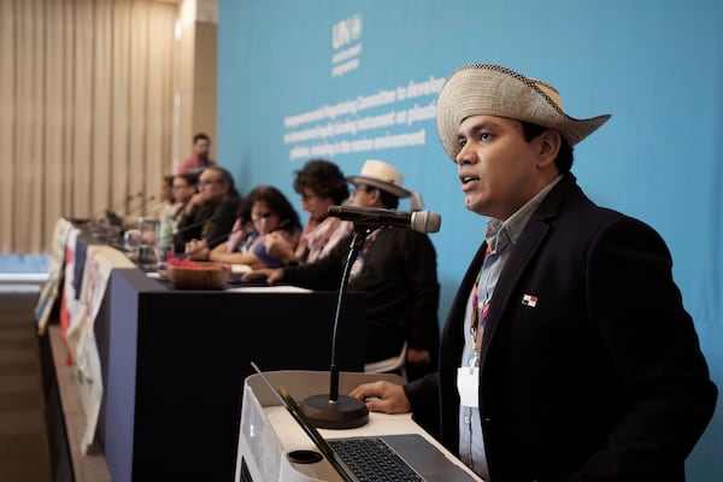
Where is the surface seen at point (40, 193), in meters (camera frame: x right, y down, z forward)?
(-3.58, -0.53, 8.05)

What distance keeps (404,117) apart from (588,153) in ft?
4.32

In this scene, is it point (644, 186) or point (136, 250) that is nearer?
point (644, 186)

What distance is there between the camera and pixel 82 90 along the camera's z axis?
8203 mm

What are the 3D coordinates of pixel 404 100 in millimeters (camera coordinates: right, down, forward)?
(201, -660, 3398)

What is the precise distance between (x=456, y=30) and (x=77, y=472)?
7.29ft

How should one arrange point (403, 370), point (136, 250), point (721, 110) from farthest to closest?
point (136, 250), point (403, 370), point (721, 110)

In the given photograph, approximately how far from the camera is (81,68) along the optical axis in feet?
26.8

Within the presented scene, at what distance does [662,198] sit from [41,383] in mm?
3340

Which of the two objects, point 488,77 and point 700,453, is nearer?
point 488,77

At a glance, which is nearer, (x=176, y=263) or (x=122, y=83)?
(x=176, y=263)

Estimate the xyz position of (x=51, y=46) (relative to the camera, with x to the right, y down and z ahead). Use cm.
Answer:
(-344, -216, 802)

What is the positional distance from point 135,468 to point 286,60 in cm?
373

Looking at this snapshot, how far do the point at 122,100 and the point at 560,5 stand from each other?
23.0 ft

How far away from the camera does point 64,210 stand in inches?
322

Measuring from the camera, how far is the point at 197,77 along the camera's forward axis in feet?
24.6

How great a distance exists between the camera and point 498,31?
2693mm

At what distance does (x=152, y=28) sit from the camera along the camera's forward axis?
8.51 meters

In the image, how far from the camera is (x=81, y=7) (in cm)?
816

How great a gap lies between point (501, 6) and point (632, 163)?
937mm

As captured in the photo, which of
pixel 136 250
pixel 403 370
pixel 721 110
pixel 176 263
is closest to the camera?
pixel 721 110

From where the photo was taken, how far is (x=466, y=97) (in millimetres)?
1218

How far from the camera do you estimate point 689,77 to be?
1.85m
